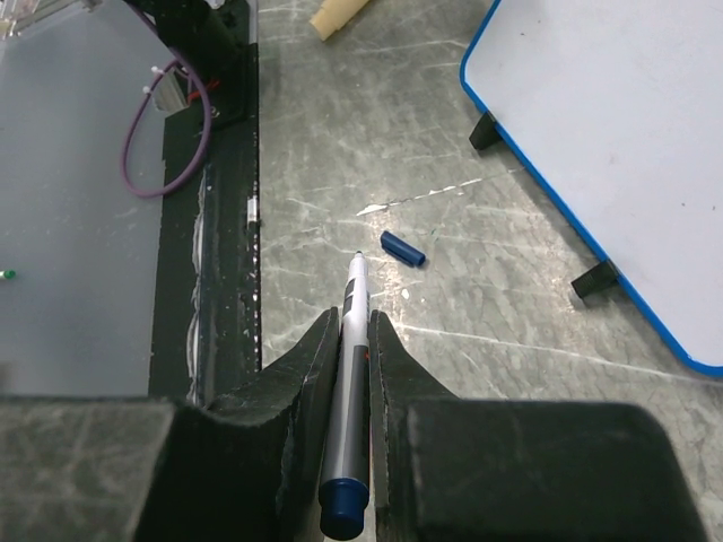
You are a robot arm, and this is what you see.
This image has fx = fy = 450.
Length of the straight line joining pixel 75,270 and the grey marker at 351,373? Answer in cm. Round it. 50 centimeters
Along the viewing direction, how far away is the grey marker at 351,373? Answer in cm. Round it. 12 centimeters
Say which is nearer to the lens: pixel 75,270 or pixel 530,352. pixel 530,352
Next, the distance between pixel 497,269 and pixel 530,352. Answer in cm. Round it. 7 centimeters
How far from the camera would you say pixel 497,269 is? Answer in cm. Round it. 34 centimeters
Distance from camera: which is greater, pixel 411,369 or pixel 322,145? pixel 322,145
